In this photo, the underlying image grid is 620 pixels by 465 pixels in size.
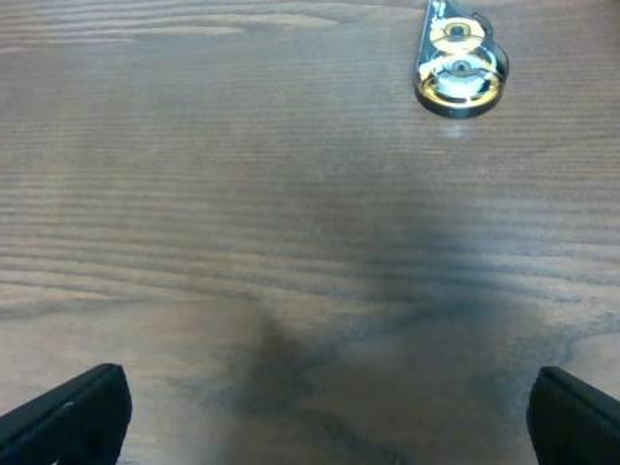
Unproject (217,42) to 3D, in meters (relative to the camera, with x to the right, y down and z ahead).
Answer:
(-0.059, -0.121, 0.278)

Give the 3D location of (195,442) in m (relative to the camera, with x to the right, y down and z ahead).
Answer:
(-0.044, 0.082, 0.168)

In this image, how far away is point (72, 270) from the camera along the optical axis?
21.5 cm

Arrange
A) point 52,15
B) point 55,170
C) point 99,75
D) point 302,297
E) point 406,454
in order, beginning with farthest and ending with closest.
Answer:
point 52,15 → point 99,75 → point 55,170 → point 302,297 → point 406,454

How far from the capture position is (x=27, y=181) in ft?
0.815

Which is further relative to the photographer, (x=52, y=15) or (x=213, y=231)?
(x=52, y=15)

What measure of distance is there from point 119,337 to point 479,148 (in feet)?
0.620

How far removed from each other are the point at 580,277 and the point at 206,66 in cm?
23.3

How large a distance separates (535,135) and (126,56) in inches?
9.90

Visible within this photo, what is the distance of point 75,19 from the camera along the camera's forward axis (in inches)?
12.44

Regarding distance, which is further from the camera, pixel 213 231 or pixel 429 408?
pixel 213 231

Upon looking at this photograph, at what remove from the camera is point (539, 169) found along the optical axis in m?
0.198

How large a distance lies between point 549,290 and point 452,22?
153 millimetres

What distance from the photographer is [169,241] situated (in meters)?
0.214

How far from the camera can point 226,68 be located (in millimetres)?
265

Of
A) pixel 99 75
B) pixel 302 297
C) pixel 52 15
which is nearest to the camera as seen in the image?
pixel 302 297

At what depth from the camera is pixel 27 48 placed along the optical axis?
1.013 ft

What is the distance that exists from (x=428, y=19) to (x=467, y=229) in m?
0.128

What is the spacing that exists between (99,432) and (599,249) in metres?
0.189

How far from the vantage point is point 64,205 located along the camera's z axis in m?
0.236

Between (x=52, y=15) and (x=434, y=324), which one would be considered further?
(x=52, y=15)

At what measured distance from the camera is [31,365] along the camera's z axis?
19.5cm

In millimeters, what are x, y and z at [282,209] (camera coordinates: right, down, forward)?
(-13, -11, 211)
